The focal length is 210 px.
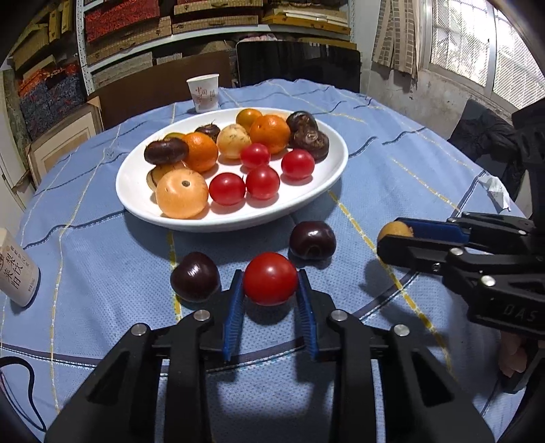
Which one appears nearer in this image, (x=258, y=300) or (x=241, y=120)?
(x=258, y=300)

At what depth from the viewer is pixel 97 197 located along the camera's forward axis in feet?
0.703

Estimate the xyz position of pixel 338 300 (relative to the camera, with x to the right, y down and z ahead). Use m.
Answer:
(0.047, 0.051, 0.131)

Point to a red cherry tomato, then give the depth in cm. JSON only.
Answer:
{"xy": [270, 283], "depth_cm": 10.4}

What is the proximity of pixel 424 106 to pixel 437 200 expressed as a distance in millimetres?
1421

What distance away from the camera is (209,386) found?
9.3 centimetres

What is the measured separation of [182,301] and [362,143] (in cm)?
29.7

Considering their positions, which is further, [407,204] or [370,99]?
[370,99]

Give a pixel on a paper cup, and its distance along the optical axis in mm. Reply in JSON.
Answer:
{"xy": [203, 92], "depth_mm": 366}

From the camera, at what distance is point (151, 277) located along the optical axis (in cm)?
14.3

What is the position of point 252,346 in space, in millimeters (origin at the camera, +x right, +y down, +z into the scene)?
(-10, 74, 112)

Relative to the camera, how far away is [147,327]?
0.214ft

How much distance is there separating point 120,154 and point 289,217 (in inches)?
12.79

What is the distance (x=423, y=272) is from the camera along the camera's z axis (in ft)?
0.284

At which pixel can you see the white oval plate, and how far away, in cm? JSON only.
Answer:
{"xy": [136, 194], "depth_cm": 17.5}

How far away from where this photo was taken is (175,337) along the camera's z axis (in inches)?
2.49

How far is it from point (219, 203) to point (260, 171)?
43 millimetres

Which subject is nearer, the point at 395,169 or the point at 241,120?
the point at 395,169

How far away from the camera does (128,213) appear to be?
19.1 centimetres

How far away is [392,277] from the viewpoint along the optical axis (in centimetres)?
13.9

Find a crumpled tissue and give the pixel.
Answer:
[493,190]
